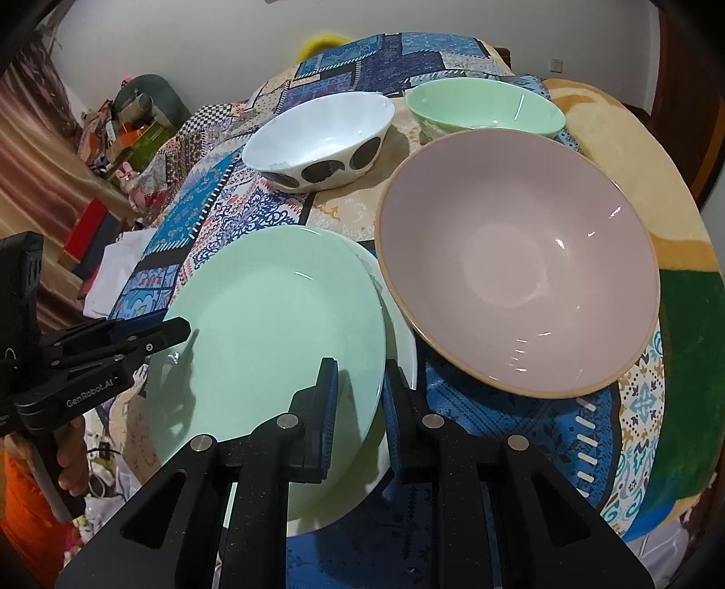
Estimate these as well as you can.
**Question:** the largest bowl at (517,262) or the spot at (530,357) nearer to camera
**Answer:** The spot at (530,357)

**Question:** Can you measure the spot at (407,409) to the spot at (530,357)?
**Answer:** Around 0.072 metres

**Question:** Give an estimate of the distance between the largest bowl at (517,262) and the plate at (272,318).
**Answer:** Around 0.147 metres

**Question:** Give me the direct distance from the spot at (157,132) to the spot at (296,370).
**Answer:** Around 1.696 metres

**Question:** depth check: the spot at (325,332) vs the spot at (157,132), which is farther
**Answer:** The spot at (157,132)

**Question:** What's the depth of the plate at (272,318) in this frame?
**Answer:** Around 0.152 metres

**Question:** Is the spot at (296,370) in front of the spot at (273,420), as seen from the camera?
**Answer:** No

**Question:** what depth is the spot at (407,409) at
**Answer:** Around 0.085 metres

